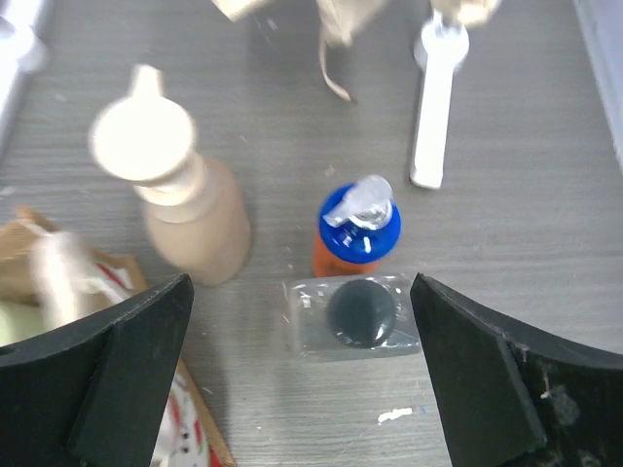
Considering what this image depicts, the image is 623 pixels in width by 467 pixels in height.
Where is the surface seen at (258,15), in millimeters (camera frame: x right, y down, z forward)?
(-60, -278, 472)

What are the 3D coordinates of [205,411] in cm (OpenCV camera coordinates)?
(-8.9, 15.3, 33.5)

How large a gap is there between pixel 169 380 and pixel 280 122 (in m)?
0.350

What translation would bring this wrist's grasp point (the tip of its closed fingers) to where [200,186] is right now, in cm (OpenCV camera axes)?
(-6.1, -4.9, 7.9)

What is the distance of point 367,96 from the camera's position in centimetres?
44.1

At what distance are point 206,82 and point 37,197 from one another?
22.1 centimetres

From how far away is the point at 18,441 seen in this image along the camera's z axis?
6.6 cm

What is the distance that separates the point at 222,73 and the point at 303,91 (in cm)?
9.8

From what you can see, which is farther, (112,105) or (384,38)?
(384,38)

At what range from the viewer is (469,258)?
0.389 metres

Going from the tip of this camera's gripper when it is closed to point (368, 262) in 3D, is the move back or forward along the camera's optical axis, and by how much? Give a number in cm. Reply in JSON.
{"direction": "forward", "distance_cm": 10.3}

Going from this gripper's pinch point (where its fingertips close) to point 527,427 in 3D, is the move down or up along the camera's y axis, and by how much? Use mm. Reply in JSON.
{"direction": "down", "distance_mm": 18}

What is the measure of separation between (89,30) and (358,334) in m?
0.497

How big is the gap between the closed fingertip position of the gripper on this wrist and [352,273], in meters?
0.139

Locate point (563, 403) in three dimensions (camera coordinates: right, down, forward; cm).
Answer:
(4.2, 2.7, 6.1)

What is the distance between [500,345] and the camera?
8.1 cm

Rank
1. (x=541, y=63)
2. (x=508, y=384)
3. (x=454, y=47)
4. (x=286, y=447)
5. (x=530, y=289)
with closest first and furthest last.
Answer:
1. (x=508, y=384)
2. (x=286, y=447)
3. (x=530, y=289)
4. (x=454, y=47)
5. (x=541, y=63)

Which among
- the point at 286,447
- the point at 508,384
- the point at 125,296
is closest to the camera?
the point at 508,384

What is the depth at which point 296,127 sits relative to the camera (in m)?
0.427

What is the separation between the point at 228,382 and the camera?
0.348 metres

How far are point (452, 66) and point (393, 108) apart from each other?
8.0cm

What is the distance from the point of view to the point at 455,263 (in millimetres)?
386

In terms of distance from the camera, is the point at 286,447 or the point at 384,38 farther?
the point at 384,38

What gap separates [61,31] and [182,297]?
1.595ft

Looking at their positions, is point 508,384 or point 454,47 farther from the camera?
point 454,47

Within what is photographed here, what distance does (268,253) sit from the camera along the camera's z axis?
1.261 ft

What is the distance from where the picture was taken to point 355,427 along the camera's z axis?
0.340 metres
